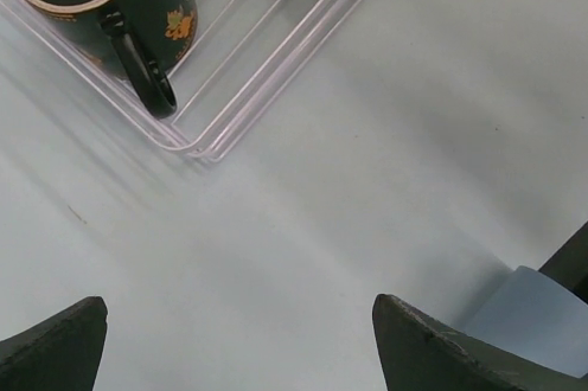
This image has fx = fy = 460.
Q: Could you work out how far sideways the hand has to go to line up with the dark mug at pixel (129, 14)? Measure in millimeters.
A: That's 74 mm left.
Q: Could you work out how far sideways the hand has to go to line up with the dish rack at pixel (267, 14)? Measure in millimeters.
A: That's 24 mm right.
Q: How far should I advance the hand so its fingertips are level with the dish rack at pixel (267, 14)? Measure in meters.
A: About 0.336 m, forward only.
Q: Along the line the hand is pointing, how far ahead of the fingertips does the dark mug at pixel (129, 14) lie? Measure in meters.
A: Roughly 0.241 m ahead of the tips.
